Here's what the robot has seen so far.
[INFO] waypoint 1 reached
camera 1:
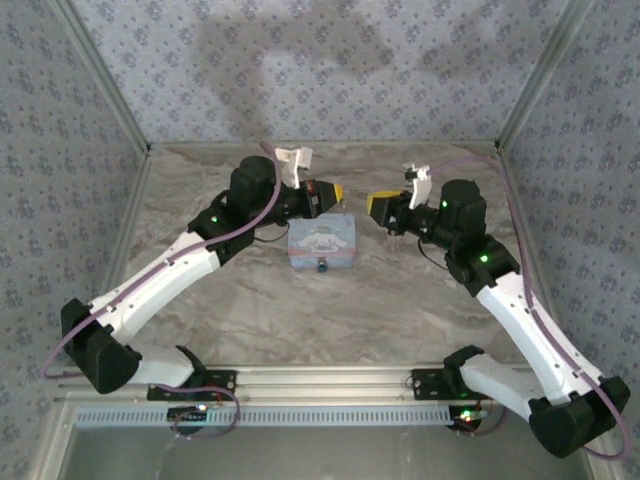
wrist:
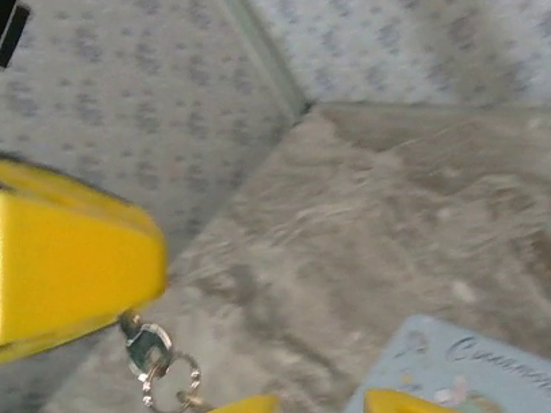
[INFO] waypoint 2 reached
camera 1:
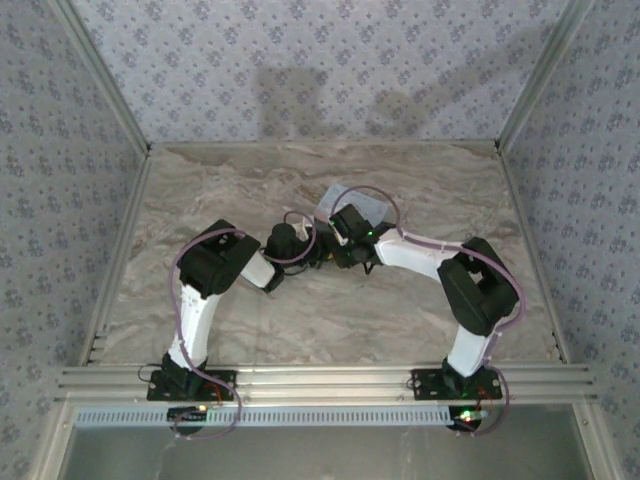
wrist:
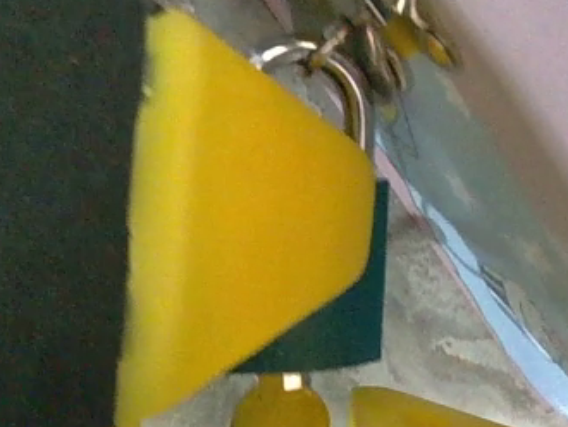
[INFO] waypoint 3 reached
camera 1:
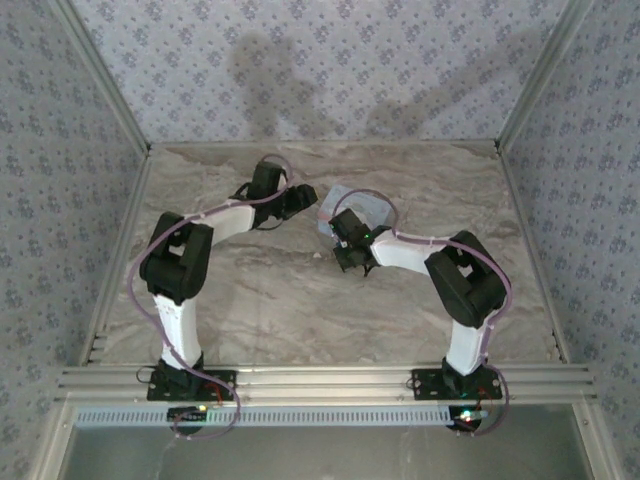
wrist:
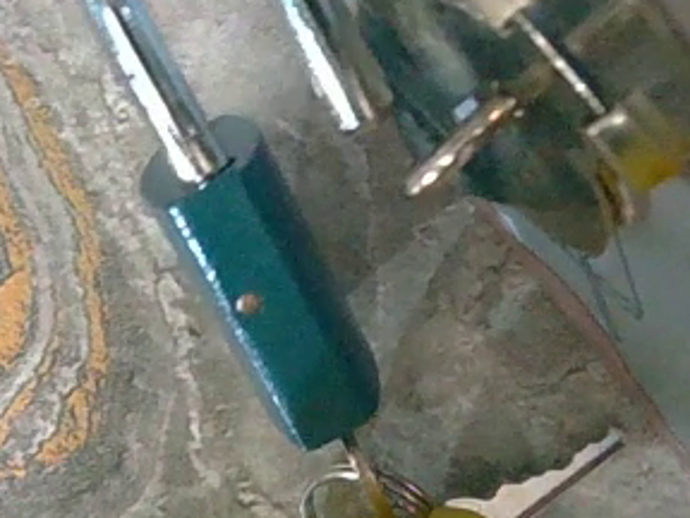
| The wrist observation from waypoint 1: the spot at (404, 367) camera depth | 38 cm. |
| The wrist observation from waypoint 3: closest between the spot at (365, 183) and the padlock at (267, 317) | The padlock at (267, 317). |
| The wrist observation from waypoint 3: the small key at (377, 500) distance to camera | 10 cm. |
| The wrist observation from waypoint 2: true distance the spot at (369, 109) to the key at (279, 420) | 4 cm. |
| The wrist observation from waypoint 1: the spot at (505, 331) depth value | 44 cm. |
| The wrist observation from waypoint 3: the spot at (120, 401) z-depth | 10 cm. |
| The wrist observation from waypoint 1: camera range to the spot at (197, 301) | 70 cm. |
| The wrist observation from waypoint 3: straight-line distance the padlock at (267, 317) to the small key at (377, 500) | 3 cm. |
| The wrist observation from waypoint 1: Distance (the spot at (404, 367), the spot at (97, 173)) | 55 cm. |
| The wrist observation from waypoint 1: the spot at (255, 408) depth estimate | 8 cm. |
